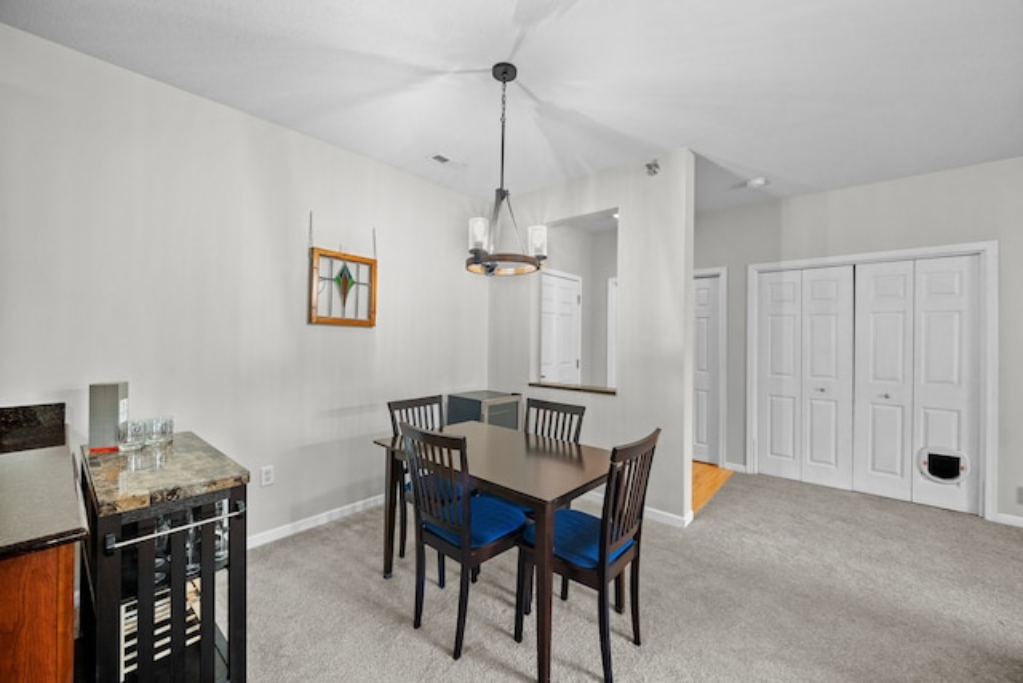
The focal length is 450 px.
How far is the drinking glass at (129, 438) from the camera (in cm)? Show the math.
Opposite edges: (131, 420), (131, 451)
Actual span ≈ 13.1 cm
Span in pixels = 451 - 420 = 31 px
Depth = focal length × actual span / span in pixels = 450 × 13.1 / 31 = 190.2 cm
